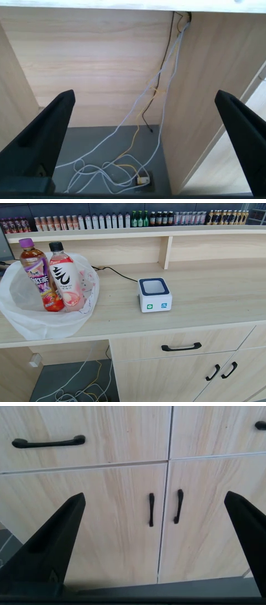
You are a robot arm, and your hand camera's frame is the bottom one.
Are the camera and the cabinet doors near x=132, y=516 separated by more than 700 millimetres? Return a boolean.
false

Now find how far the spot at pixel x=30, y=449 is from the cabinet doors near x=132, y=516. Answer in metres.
0.286

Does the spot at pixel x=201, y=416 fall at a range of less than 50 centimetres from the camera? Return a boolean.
true

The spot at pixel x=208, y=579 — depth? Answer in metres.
0.957

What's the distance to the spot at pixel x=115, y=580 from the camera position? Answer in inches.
36.2

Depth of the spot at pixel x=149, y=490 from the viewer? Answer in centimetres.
43.9

